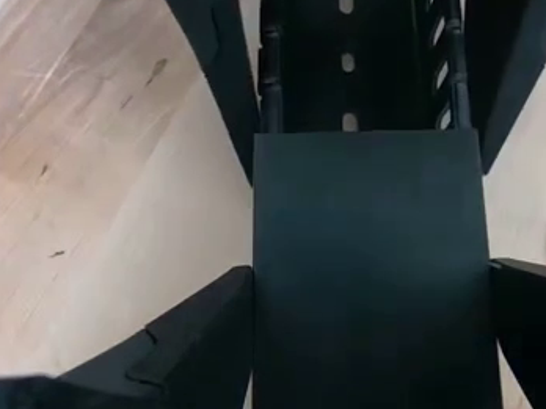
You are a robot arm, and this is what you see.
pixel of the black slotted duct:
(353, 18)
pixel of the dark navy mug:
Dark navy mug not visible
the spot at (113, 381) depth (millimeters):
61
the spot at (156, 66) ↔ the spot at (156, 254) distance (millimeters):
63
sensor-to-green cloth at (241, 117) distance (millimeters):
Not found
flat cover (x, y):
(369, 300)
